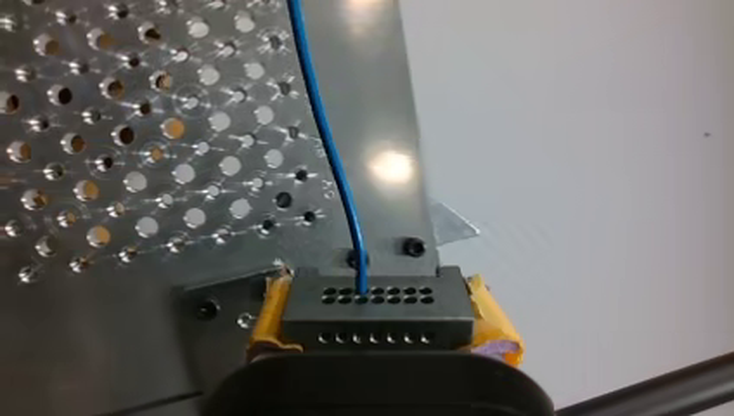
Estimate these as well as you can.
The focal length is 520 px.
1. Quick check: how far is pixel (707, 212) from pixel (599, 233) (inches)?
3.2 in
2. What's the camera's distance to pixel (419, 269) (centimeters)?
26.4 cm
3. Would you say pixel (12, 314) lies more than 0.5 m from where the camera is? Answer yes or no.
no
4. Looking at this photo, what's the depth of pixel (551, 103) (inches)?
11.6 in
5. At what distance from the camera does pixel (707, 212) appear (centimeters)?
33.7 cm
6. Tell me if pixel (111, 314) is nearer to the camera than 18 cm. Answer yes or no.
no
